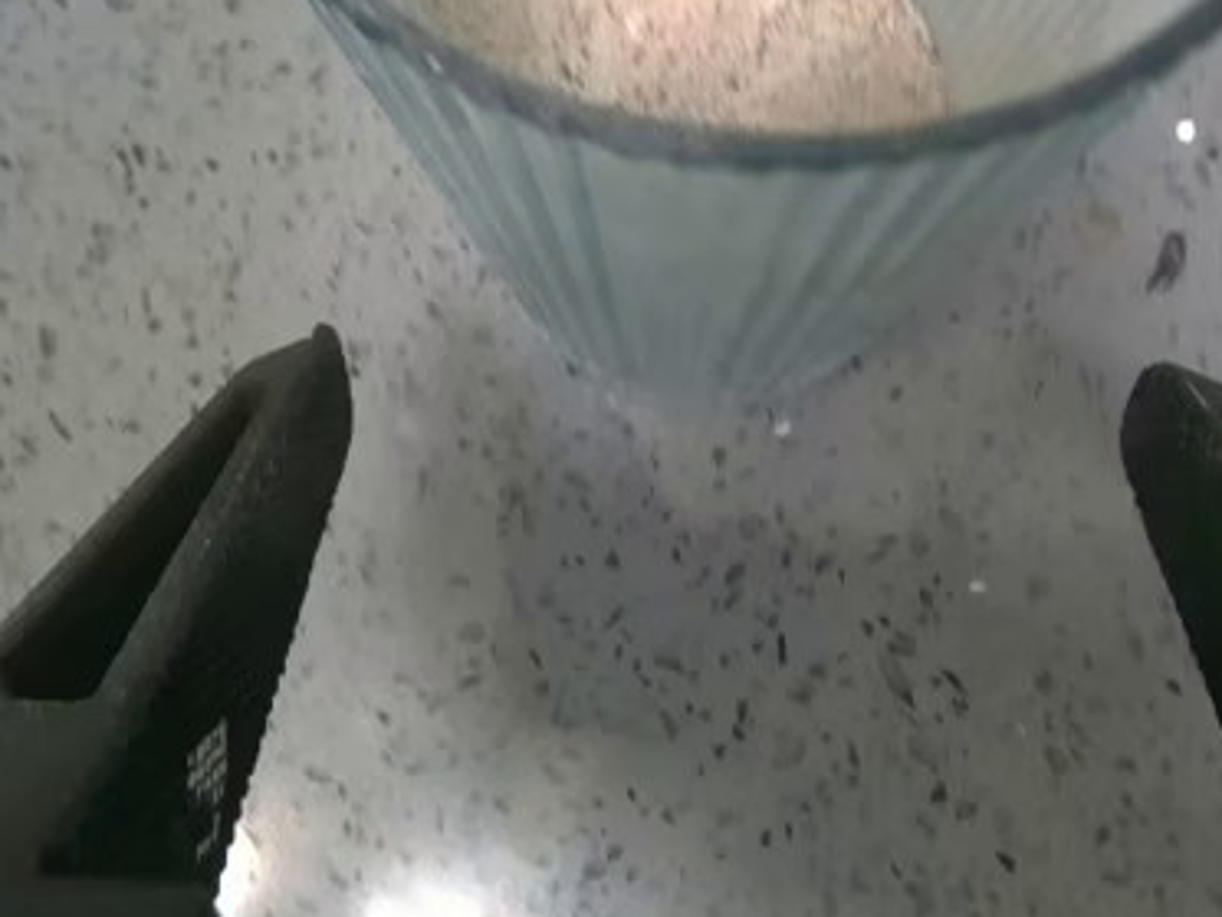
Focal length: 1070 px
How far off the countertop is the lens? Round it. 7 inches
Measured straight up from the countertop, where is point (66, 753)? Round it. 4 inches
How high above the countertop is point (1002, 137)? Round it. 4 inches
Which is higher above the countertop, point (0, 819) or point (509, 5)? Point (0, 819)
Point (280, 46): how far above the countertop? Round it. 0 inches
